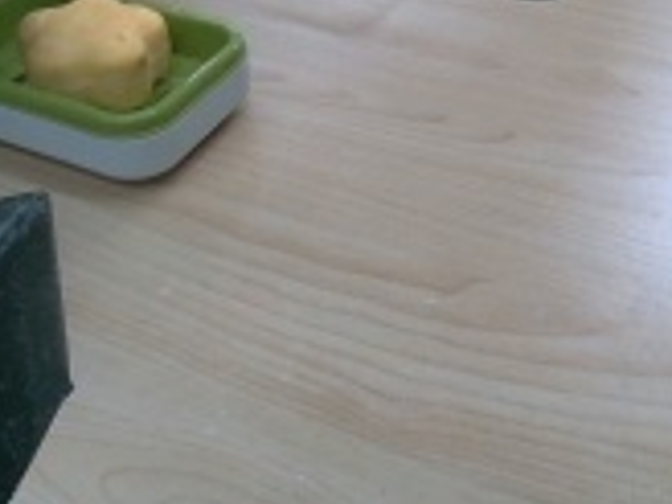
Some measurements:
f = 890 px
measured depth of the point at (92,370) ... 30.1 centimetres
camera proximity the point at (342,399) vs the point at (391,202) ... the point at (342,399)
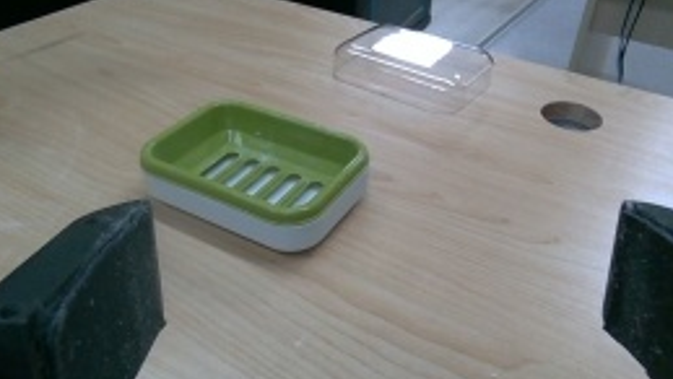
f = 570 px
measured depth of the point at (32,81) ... 51.5 centimetres
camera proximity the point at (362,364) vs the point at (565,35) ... the point at (362,364)
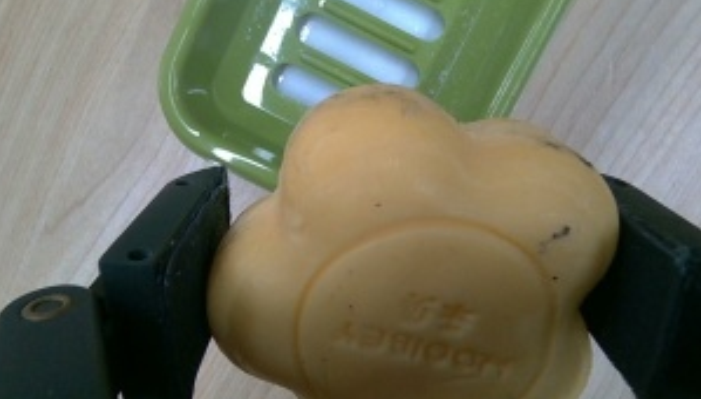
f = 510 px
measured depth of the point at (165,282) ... 6.5 centimetres
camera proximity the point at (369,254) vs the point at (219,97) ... the point at (369,254)
